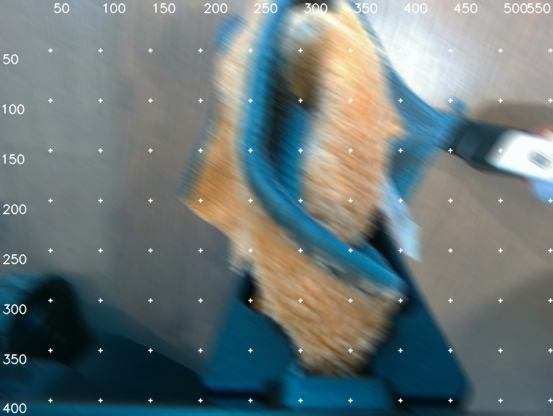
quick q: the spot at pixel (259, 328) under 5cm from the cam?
no
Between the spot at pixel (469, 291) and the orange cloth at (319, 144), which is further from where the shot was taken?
the spot at pixel (469, 291)
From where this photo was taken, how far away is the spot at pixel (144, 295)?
50.7cm
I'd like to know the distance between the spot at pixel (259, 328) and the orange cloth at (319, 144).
4.3cm
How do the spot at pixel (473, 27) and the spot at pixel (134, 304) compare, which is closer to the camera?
the spot at pixel (473, 27)
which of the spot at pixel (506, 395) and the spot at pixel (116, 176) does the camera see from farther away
the spot at pixel (506, 395)
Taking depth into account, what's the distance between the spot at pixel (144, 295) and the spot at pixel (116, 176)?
16.6cm
